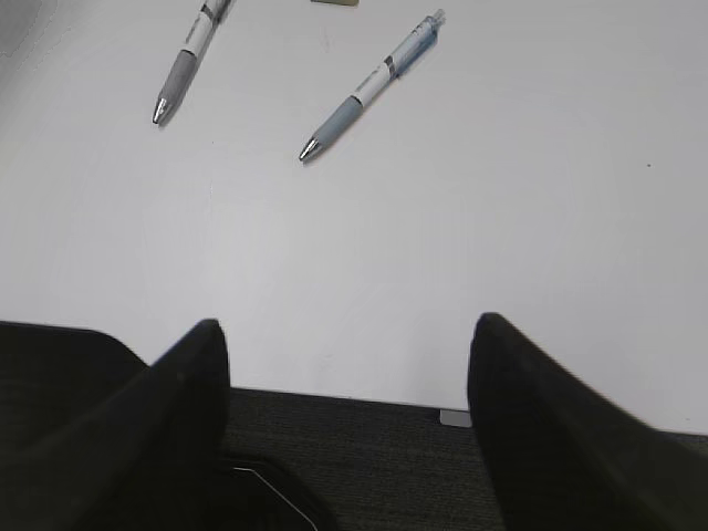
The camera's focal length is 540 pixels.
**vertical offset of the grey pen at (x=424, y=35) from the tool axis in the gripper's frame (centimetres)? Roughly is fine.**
up: 5 centimetres

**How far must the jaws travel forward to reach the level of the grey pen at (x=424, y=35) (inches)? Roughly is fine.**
11 inches

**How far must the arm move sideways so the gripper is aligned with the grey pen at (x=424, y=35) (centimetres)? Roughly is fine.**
right: 5 centimetres

